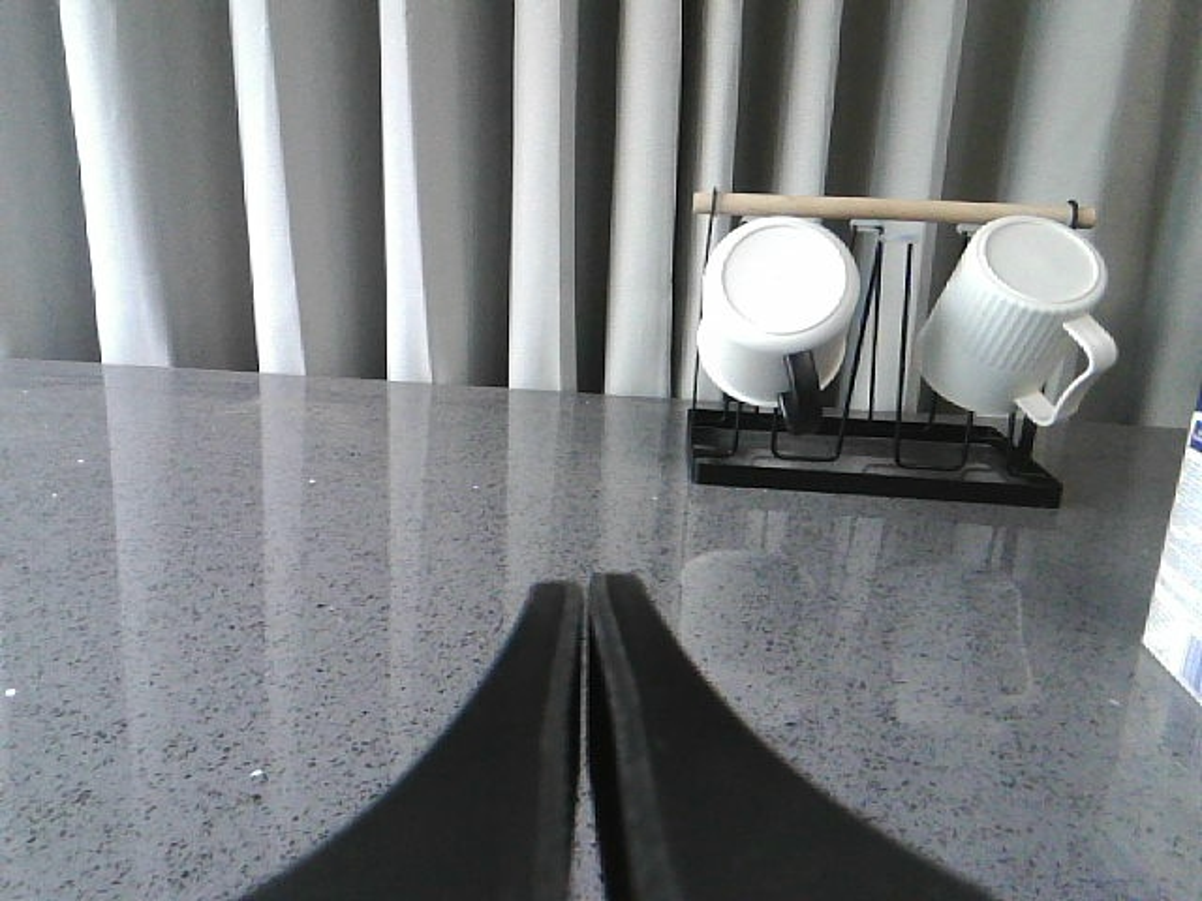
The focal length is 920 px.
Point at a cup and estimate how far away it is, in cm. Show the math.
Position in the image: (1011, 318)
Edge pixels: (980, 413), (1078, 235)
Span in pixels = √((1078 − 980)² + (413 − 235)²) = 203 px
Real span ≈ 11.6 cm
Depth = focal length × real span ÷ span in pixels = 920 × 11.6 ÷ 203 = 52.6 cm
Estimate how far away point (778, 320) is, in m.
0.516
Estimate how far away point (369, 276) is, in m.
0.816
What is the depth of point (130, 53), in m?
0.753
